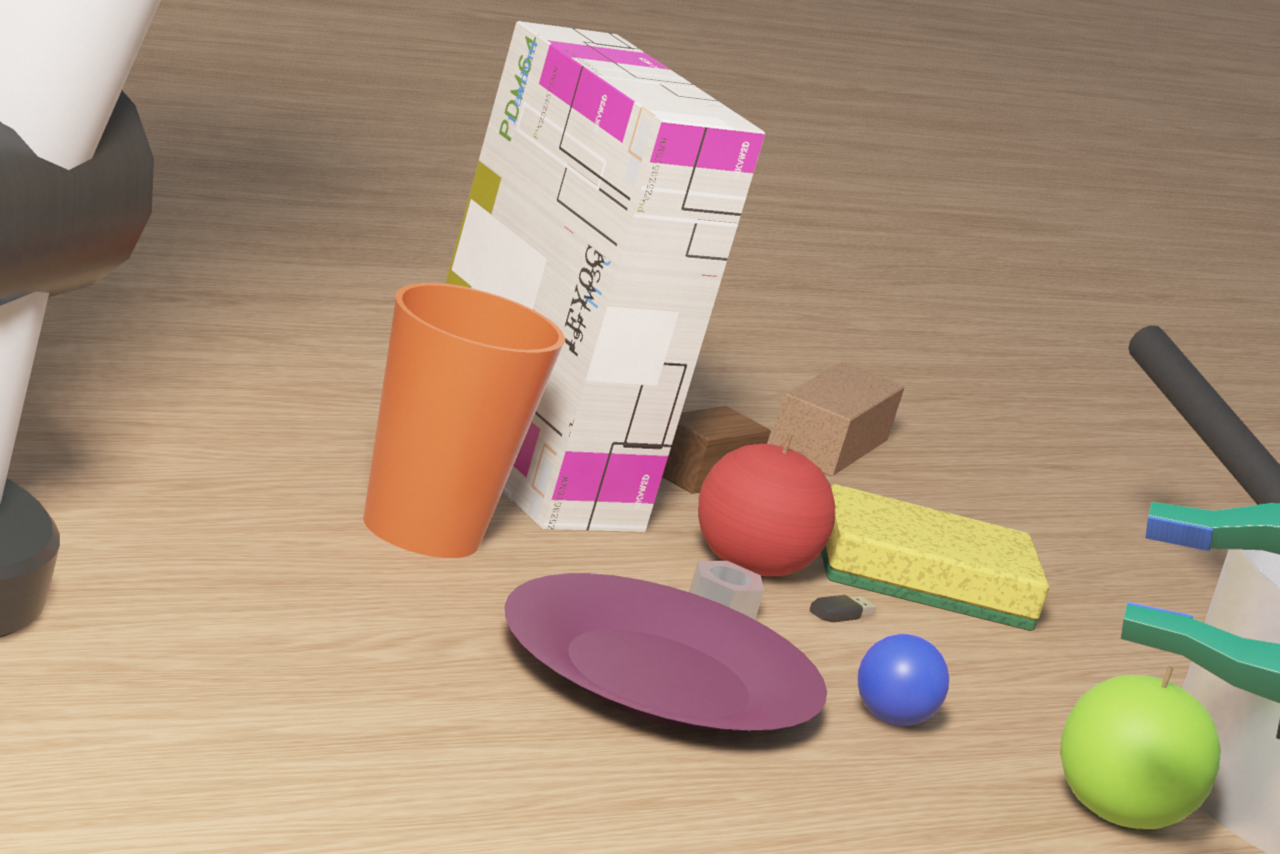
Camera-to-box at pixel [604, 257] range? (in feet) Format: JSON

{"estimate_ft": 5}

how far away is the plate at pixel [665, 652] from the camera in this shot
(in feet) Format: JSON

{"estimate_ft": 5}

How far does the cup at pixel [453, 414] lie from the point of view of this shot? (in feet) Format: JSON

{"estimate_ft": 5}

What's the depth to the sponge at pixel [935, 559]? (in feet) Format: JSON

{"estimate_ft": 6}

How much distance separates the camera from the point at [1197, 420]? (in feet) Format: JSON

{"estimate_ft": 6}

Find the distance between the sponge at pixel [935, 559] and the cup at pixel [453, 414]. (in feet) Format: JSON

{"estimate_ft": 1}

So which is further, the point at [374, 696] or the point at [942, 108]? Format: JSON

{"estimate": "point at [942, 108]"}

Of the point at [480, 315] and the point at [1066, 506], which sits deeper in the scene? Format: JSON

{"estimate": "point at [1066, 506]"}

